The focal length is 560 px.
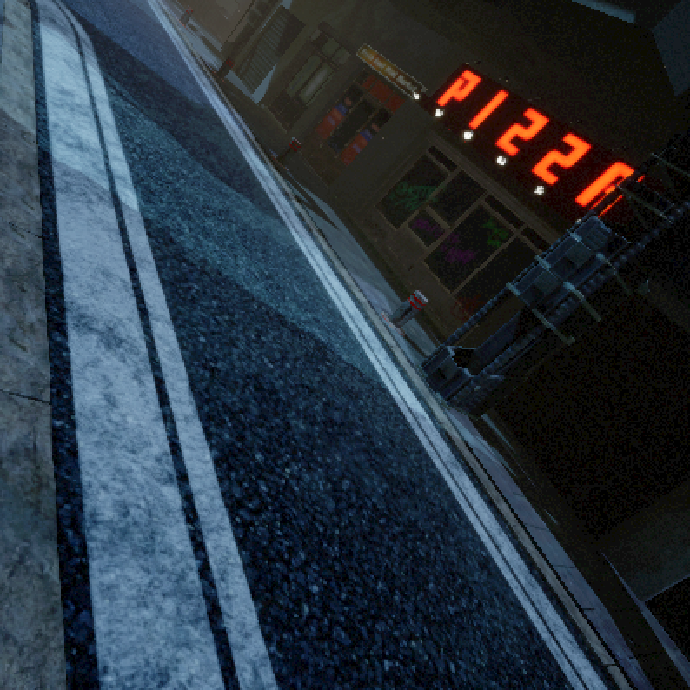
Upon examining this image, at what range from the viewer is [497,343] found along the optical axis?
693cm

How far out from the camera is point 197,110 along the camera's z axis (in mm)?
9034

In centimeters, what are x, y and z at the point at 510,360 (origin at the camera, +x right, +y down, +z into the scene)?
(191, 18, 676)

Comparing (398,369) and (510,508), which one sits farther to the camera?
(398,369)

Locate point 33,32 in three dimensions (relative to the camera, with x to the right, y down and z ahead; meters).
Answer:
(-3.37, -3.39, 5.69)

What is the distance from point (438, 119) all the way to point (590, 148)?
294cm

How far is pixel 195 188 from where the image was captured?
5811 mm

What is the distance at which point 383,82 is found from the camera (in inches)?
516

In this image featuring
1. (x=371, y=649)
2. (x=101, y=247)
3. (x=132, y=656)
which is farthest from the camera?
(x=101, y=247)

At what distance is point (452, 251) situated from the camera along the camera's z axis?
10.5 meters

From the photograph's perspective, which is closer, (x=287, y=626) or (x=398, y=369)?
(x=287, y=626)

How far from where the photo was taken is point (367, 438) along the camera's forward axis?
439 cm

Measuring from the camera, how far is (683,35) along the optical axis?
579 cm

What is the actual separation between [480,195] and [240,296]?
7232mm

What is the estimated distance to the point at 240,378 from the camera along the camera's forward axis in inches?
140

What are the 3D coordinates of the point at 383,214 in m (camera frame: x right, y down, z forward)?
(0.77, -2.79, 11.96)

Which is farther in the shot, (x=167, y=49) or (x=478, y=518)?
(x=167, y=49)

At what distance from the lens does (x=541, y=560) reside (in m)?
5.29

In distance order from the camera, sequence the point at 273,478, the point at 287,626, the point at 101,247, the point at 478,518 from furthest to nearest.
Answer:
the point at 478,518 → the point at 101,247 → the point at 273,478 → the point at 287,626

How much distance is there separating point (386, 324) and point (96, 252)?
4713 mm

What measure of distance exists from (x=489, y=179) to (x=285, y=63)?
884 cm

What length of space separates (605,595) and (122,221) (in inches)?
227

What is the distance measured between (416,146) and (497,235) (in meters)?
3.03
